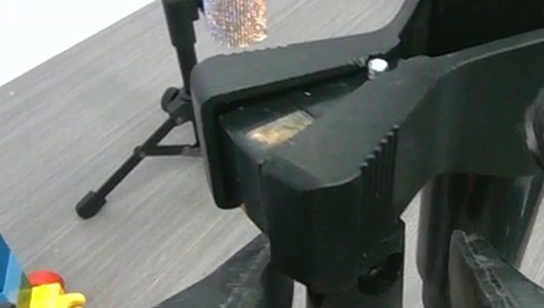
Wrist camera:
Prompt: How far would I have to move to get from the point at <74, 127> to the point at <324, 172> in a straight line?
1: 21.5 inches
2: 14.2 inches
Response: 1

Prompt: Along the viewing direction, how far away is the point at <301, 178>?
1: 2.5 inches
2: 3.5 inches
3: 1.8 inches
Response: 2

Prompt: Between the point at <102, 207> and the point at <498, 45>, how far is it?
1: 17.9 inches
2: 9.2 inches
Response: 1

Prompt: what depth is the point at <271, 112> at
1: 2.0 inches
2: 4.3 inches
Response: 2

Prompt: Say how far the point at <271, 112> is from the point at <469, 249>.
1: 2.9 inches
2: 1.9 inches
3: 4.5 inches
Response: 2

Prompt: How far away does the point at <469, 249> sit from the point where this was shot?
1: 9.2 inches
2: 17.6 inches
3: 4.8 inches
4: 2.5 inches
Response: 3

Prompt: Give me the depth of the point at <102, 207>.
1: 4.6 inches
2: 2.2 inches
3: 20.7 inches
4: 9.8 inches
Response: 3

Prompt: The point at <324, 172> and the point at <498, 45>: which of them is farther from the lens?
1: the point at <498, 45>
2: the point at <324, 172>
Response: 1

